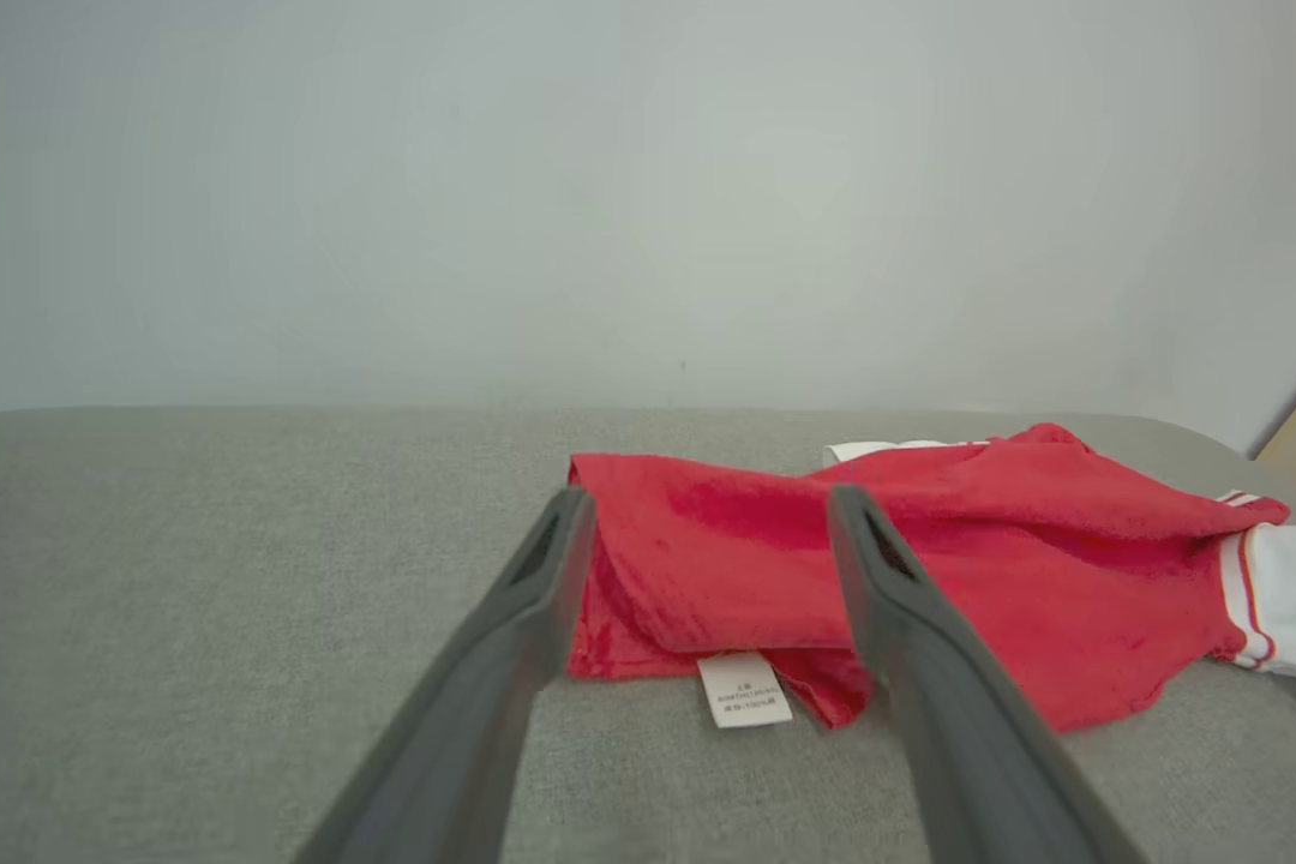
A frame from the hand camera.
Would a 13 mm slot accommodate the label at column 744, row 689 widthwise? no
